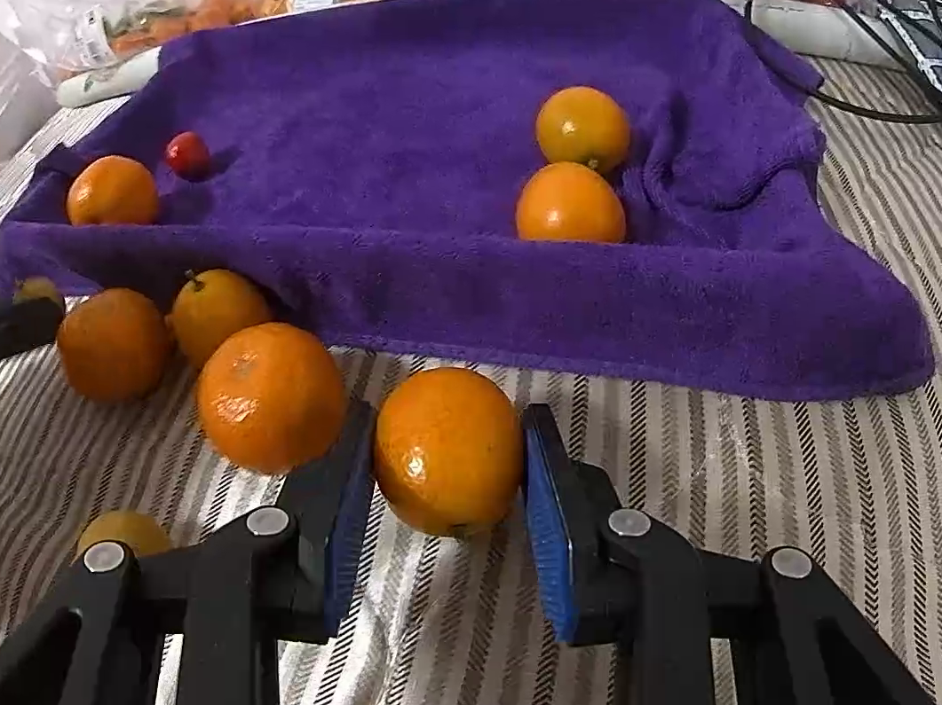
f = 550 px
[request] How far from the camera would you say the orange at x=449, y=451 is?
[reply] Somewhere near 98 mm.
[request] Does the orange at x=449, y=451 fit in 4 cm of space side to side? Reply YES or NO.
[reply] YES.
